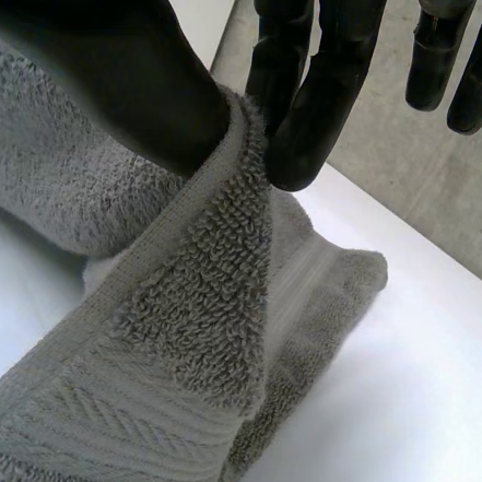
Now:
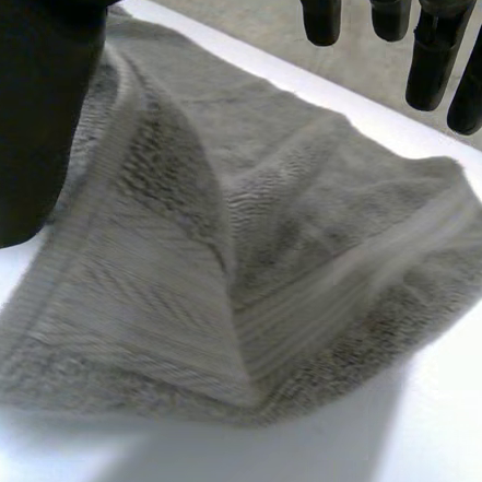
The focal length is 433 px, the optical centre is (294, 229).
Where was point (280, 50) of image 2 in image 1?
[372, 188]
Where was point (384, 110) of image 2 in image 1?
[469, 278]
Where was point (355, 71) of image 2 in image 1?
[446, 228]
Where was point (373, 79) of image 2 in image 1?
[464, 240]
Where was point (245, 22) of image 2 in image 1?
[345, 154]
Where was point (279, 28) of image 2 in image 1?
[376, 167]
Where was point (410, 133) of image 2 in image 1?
out of view
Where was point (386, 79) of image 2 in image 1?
[478, 244]
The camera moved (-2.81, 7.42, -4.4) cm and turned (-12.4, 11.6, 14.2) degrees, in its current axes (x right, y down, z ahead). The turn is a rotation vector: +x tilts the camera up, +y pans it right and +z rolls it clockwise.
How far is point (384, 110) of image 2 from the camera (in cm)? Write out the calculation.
In image 1: (469, 278)
Lens distortion: small
With the camera's turn undone = (469, 278) rotated by (12.4, -11.6, -14.2) degrees = (370, 153)
Shift in y = 153 − 110 = 43 px
Pixels from centre = 153 − 229 = -76 px
Depth = (focal length × move down − pixels from centre × move ahead) ÷ shift = (433 × 7.42 − (-76) × (-4.4)) ÷ 43 = (3212.86 − 334.4) ÷ 43 = 2878.46 ÷ 43 = 66.9 cm
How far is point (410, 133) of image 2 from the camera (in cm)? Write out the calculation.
In image 1: out of view, so can't triangulate
Depth by eye ≈ 61.9 cm
